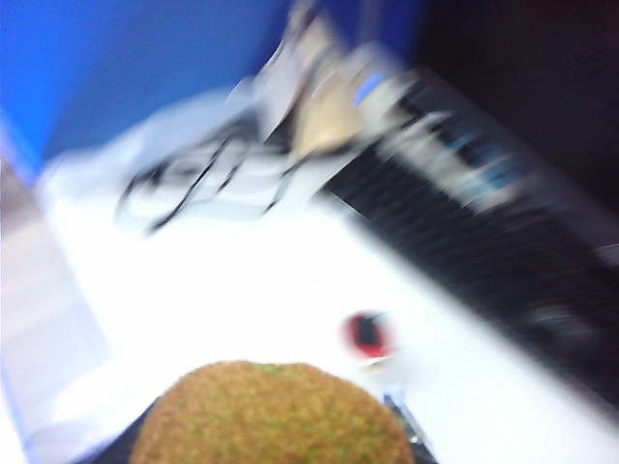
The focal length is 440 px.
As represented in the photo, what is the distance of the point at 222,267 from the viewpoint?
1.751ft

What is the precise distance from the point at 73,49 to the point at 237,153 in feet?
0.759

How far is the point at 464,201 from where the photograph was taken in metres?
0.552

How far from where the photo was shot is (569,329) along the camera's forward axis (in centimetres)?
46.0

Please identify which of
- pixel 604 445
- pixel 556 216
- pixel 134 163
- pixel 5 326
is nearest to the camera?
pixel 604 445

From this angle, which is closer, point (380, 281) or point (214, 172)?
point (380, 281)

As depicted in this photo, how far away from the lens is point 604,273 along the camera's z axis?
489mm

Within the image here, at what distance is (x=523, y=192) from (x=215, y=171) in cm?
41.6

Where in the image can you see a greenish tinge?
(274, 414)

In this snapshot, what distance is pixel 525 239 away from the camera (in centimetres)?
51.8

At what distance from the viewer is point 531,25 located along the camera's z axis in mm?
386

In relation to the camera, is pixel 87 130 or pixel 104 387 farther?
pixel 87 130

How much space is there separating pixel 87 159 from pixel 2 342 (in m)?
0.267

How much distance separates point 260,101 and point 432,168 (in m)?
0.260

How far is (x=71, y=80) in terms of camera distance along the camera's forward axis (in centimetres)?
54.7

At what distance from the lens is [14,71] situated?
505 millimetres

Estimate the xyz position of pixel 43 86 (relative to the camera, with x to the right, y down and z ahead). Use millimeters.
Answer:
(-329, -175, 534)

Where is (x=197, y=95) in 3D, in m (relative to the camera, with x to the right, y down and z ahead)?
(-0.176, -0.203, 0.662)
